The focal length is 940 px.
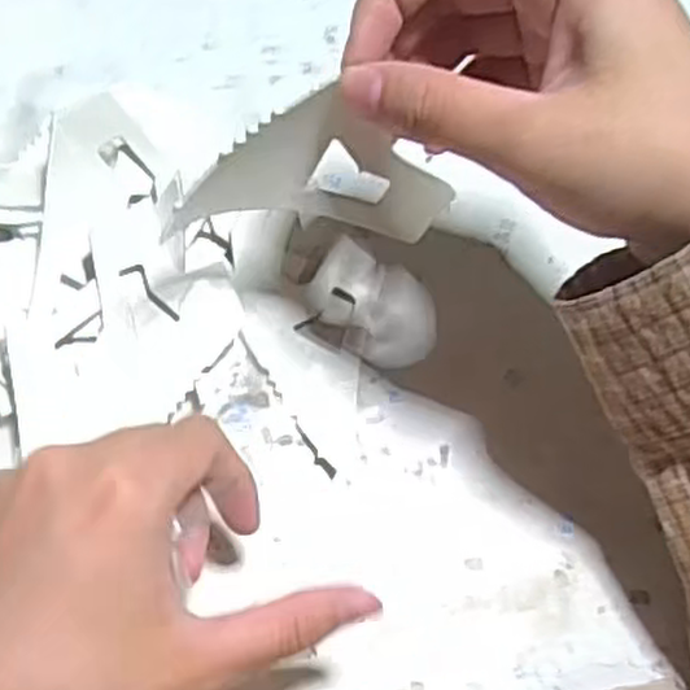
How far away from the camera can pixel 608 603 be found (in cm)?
31.8

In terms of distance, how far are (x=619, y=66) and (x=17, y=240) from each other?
20.1 centimetres

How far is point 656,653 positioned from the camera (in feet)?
1.024

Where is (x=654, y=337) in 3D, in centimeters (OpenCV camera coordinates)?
(8.1, 0.0, 25.7)

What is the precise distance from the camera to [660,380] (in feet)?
0.863

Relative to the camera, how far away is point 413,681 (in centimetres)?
30.1

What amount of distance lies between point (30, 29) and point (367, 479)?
0.233 meters

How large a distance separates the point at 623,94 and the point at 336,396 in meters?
0.145

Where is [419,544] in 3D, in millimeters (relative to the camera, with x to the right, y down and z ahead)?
(26, 70, 322)

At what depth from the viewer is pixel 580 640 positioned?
0.310 meters

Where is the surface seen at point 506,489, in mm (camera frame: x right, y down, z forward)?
(58, 53, 336)

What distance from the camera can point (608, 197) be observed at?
0.244 meters

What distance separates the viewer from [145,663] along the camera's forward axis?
0.226 m

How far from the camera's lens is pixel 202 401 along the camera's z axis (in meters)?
0.331

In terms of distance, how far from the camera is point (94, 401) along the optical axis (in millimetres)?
318
